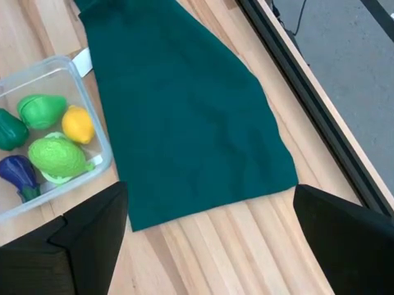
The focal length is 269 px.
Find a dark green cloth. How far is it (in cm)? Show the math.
Pixel: (186, 114)
Opposite edges: (105, 116), (256, 78)
Apparent span = √((256 − 105)² + (116 − 78)²) = 156 px
Actual span ≈ 22.2 cm
Depth = focal length × actual span ÷ apparent span = 269 × 22.2 ÷ 156 = 38.3 cm
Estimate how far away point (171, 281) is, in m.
0.33
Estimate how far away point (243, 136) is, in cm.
36.4
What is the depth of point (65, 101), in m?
0.38
